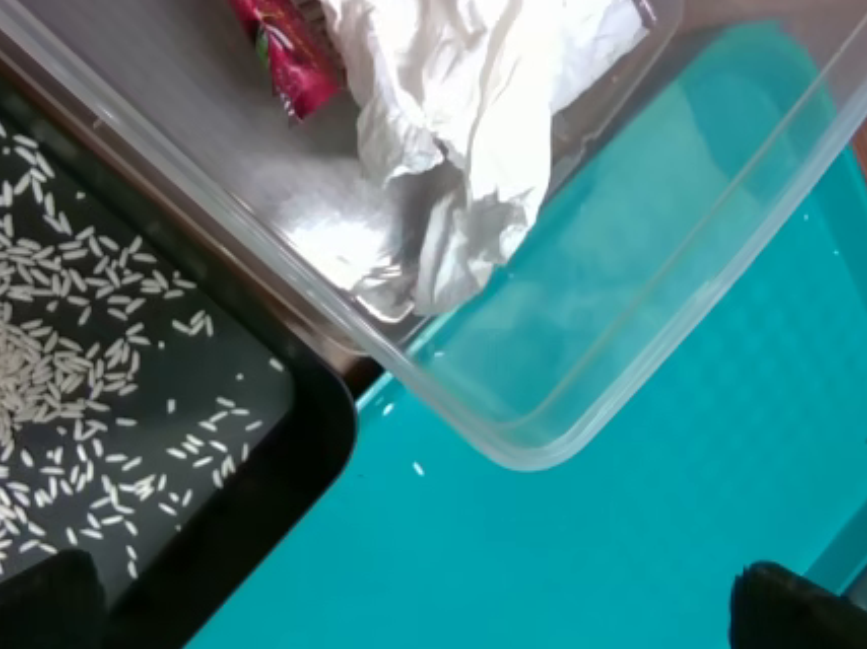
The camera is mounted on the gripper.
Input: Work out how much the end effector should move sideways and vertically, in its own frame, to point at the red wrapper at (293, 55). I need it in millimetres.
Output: Shift 30 millimetres to the left and 67 millimetres up.
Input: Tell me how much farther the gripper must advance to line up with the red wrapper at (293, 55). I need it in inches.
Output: Roughly 4.2 inches.
